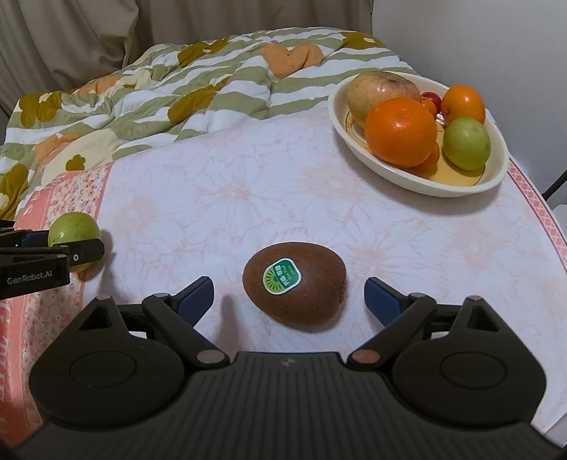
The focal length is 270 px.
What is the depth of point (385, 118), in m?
0.175
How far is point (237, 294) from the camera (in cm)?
17.8
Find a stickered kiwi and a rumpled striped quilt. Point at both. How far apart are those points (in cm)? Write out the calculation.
Stickered kiwi: at (295, 281), depth ≈ 14.0 cm
Rumpled striped quilt: at (159, 103), depth ≈ 64.8 cm
Offset across the image ≈ 52.5 cm
Depth offset = 64.8 - 14.0 = 50.8 cm
Straight-line distance = √(offset across the image² + depth offset²) = √(52.5² + 50.8²) = 73.1 cm
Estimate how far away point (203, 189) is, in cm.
23.3
